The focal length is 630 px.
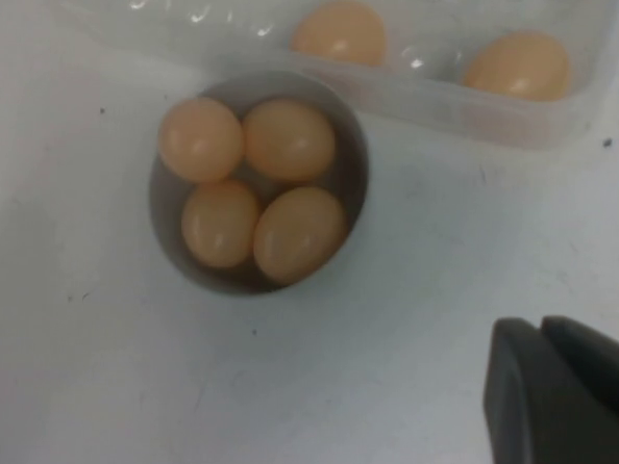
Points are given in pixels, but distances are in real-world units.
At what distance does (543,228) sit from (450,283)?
5.1cm

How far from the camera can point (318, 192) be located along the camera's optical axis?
32.1cm

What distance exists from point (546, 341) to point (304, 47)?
0.269 metres

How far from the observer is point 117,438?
359 millimetres

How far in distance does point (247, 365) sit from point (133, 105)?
0.193 metres

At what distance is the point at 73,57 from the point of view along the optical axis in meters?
0.448

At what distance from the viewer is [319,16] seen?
0.345 meters

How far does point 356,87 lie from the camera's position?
342 mm

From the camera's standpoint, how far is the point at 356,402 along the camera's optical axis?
31.7 centimetres

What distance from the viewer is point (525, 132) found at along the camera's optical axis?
31.1 centimetres

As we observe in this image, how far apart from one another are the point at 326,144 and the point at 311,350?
10.8 cm

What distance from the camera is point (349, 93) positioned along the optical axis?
345mm

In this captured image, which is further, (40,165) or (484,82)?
(40,165)

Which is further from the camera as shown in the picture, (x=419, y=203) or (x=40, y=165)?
(x=40, y=165)

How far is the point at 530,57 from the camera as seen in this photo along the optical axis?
0.949ft

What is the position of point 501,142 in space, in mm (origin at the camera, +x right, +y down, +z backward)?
(97, -45, -323)

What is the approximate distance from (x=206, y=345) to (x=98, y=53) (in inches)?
8.91

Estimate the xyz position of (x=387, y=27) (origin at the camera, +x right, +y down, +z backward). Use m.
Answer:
(0.044, -0.117, -0.365)

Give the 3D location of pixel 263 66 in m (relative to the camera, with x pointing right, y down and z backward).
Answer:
(-0.028, -0.101, -0.383)

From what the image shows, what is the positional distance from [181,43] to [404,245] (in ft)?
0.676
